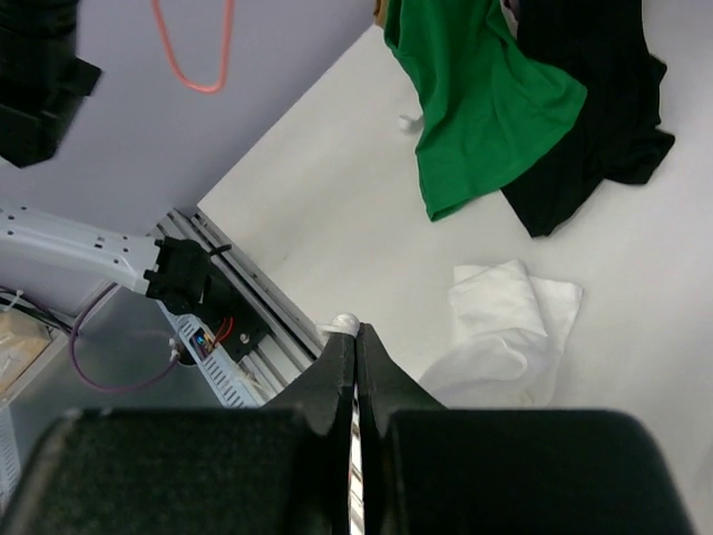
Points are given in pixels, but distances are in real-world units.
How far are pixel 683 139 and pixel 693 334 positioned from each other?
24.0 centimetres

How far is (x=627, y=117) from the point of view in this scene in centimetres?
50.7

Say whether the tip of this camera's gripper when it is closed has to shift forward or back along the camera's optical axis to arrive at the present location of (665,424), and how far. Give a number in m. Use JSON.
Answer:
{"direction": "forward", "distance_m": 0.237}

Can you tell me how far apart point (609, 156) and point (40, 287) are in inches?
36.45

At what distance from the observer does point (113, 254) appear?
52.7cm

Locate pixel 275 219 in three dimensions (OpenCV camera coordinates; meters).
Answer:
(-0.142, -0.089, 0.730)

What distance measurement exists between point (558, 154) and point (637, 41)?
0.617 ft

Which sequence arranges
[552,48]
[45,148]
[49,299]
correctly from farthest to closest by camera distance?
[49,299], [552,48], [45,148]

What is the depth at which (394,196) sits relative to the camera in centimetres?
64.3

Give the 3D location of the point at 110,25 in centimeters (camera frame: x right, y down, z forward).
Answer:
(-37.9, -37.5, 65.4)

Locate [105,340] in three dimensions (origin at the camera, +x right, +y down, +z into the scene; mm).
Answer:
(-454, 121, 769)

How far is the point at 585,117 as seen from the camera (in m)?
0.541

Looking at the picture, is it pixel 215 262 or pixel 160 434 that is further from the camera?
pixel 215 262

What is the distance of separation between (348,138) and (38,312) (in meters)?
0.647

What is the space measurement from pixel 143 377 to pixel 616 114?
76.2cm

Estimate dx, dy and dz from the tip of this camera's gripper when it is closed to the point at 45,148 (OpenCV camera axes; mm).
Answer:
(-248, -117, 191)

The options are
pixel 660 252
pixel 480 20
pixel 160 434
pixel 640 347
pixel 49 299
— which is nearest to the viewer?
pixel 160 434

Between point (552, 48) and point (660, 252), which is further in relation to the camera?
point (552, 48)

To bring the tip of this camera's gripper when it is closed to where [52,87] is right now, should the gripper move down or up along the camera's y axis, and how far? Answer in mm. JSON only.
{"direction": "up", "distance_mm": 154}

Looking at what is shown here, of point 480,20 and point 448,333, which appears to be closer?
point 448,333

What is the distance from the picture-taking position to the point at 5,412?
0.793 meters

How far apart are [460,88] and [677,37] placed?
0.944 feet

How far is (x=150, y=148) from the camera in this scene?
785 mm

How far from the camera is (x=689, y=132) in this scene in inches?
19.83

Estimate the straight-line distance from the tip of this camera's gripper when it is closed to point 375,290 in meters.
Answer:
0.433

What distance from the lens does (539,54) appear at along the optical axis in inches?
20.74

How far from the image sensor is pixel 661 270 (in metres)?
0.447
